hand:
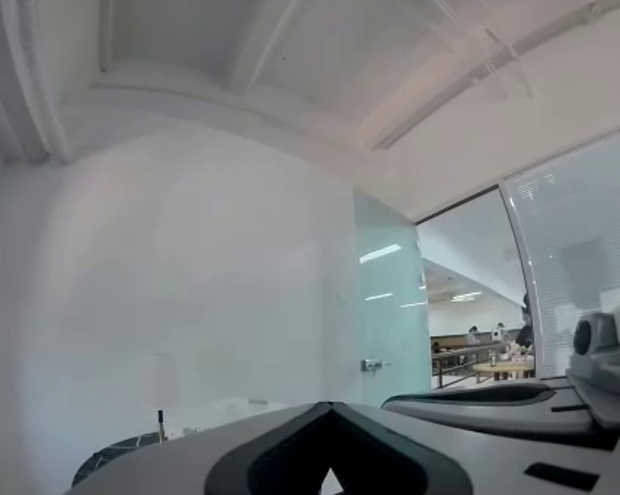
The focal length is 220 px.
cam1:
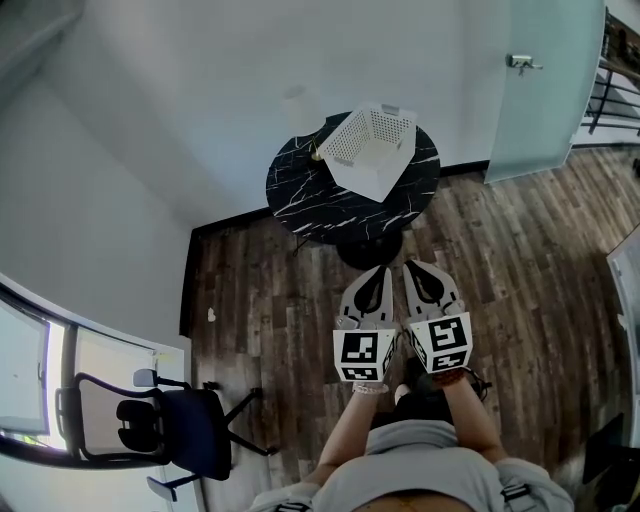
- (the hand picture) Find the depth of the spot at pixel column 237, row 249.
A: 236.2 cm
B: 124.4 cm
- B
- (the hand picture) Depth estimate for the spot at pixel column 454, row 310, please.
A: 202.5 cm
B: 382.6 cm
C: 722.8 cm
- A
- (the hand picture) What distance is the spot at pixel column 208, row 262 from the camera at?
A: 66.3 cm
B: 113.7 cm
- B
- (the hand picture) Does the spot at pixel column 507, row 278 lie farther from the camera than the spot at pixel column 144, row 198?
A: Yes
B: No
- A
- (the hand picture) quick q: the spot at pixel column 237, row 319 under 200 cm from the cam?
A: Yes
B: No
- A
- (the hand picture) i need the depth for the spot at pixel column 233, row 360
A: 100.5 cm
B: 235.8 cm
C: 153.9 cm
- A
